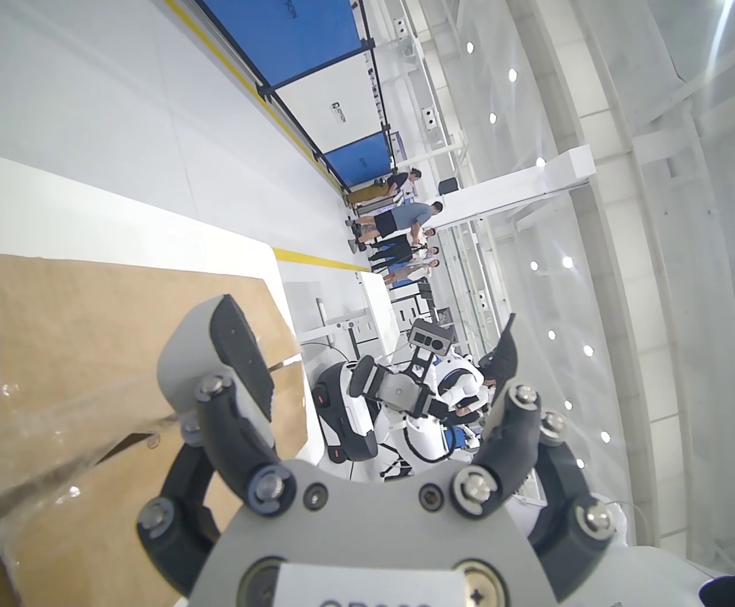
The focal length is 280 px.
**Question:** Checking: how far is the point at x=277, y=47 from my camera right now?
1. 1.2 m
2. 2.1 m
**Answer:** 2

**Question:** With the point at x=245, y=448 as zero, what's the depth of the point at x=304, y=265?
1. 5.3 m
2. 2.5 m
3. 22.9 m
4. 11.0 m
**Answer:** 2

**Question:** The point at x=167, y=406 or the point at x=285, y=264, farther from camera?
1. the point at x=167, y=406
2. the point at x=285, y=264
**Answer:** 2

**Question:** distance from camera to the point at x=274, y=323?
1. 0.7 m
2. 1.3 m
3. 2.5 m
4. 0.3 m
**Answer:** 4

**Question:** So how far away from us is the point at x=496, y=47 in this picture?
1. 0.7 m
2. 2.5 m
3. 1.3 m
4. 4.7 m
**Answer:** 4

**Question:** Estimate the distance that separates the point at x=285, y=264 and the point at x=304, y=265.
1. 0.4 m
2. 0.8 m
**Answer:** 1

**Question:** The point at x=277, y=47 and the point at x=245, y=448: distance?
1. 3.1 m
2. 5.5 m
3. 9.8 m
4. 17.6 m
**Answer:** 1

